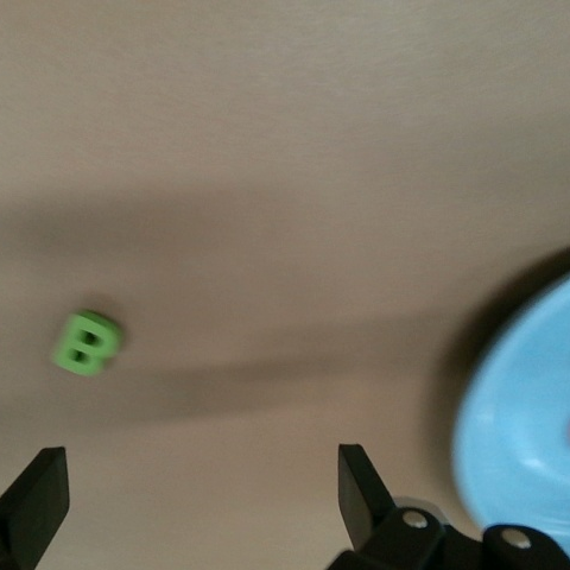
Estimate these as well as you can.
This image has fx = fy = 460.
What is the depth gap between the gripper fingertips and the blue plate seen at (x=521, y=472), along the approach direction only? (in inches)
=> 3.1 in.
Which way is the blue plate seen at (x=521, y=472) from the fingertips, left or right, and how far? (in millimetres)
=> 170 mm to the right.
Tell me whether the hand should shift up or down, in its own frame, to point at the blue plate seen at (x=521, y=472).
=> Down.
